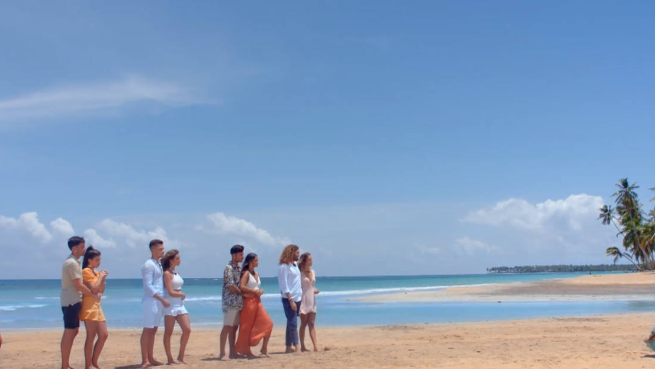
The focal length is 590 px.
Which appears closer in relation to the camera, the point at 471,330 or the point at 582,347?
the point at 582,347

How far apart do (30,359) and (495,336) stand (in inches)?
339

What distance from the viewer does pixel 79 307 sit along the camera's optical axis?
7.60 meters

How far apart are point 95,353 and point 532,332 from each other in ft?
28.6

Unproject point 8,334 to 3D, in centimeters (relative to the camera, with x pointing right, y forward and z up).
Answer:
(-818, 1503, -386)

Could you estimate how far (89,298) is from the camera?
7690 millimetres

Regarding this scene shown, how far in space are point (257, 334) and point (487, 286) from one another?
1671 inches

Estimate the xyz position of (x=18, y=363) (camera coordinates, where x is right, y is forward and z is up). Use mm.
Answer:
(-5035, 9535, -2911)

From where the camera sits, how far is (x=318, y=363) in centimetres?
818

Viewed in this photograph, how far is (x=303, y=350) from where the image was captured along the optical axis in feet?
31.8

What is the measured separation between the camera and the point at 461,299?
97.2 feet

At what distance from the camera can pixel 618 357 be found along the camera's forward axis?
8.20 m

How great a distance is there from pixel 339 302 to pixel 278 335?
713 inches

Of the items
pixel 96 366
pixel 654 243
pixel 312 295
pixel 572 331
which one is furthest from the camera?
pixel 654 243

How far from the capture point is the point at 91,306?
25.3 ft

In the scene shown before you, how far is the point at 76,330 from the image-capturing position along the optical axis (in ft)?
25.4

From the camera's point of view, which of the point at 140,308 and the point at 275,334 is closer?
the point at 275,334

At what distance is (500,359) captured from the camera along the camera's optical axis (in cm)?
817

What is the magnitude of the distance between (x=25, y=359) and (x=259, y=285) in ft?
14.3

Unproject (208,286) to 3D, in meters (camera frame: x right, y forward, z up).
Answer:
(-14.17, 70.04, -12.23)

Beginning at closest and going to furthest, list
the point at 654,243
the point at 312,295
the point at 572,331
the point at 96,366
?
the point at 96,366 < the point at 312,295 < the point at 572,331 < the point at 654,243

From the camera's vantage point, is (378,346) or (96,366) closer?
(96,366)

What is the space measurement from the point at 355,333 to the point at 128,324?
8.52 m
